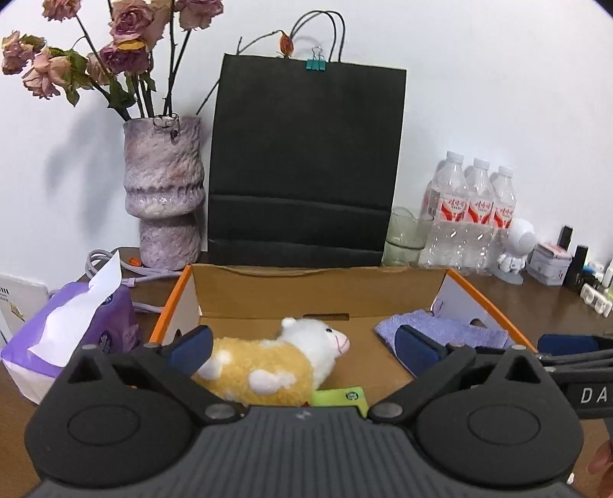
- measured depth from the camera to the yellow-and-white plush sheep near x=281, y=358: 19.8 centimeters.
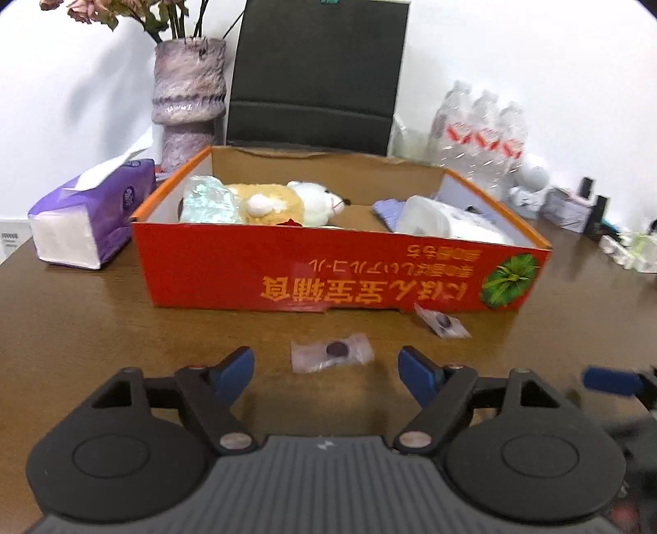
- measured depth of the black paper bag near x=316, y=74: 38.4 centimeters.
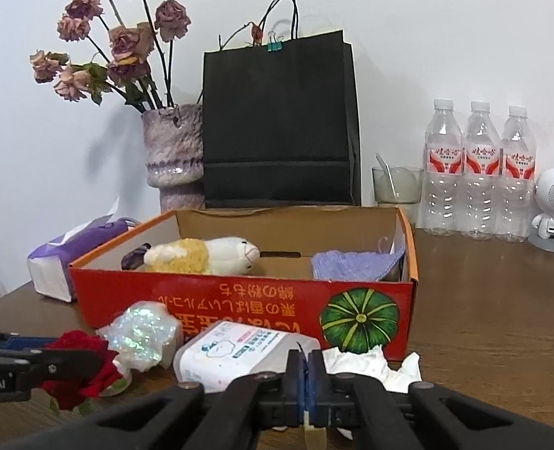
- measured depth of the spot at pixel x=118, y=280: 30.2 centimeters.
